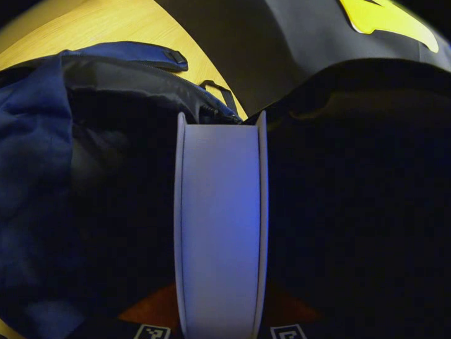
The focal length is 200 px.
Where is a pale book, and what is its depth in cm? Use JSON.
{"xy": [221, 217], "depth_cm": 8.5}
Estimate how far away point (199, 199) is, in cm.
8.5
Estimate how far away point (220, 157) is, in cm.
8.7
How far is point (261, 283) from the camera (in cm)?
8.0
